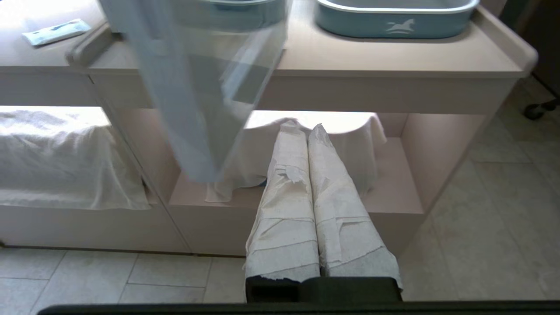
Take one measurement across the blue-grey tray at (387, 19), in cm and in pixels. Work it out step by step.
Physical span ≈ 32.6 cm
Endpoints: (315, 19), (470, 19)
Span in pixels = 470 - 315 = 155 px
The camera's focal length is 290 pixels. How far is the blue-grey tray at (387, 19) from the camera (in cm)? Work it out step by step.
Depth = focal length * physical span / span in pixels = 290 * 32.6 / 155 = 61.0 cm
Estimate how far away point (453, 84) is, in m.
0.541
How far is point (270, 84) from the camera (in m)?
0.556
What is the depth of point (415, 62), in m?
0.540
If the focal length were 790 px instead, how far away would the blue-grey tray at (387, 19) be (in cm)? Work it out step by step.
Depth = focal length * physical span / span in pixels = 790 * 32.6 / 155 = 166.2 cm
